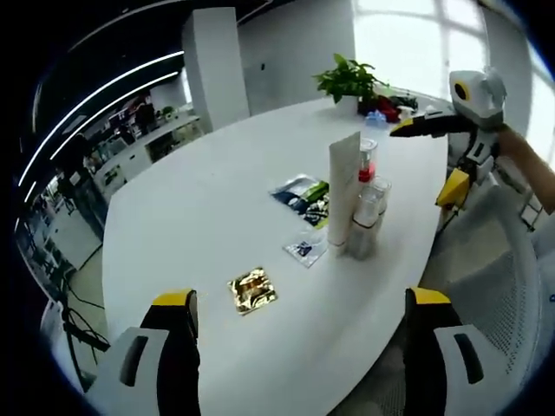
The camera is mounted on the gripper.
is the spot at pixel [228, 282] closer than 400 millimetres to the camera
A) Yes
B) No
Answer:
A
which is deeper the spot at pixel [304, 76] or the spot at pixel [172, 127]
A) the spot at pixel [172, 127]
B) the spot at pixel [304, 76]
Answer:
B
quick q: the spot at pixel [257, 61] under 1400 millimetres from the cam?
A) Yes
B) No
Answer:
B
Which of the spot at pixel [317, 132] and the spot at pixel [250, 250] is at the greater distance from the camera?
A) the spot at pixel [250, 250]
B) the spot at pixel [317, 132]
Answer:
B
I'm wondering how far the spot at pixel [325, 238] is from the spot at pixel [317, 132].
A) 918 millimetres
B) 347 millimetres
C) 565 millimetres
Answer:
C
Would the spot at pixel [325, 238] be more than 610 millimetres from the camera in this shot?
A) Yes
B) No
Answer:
B
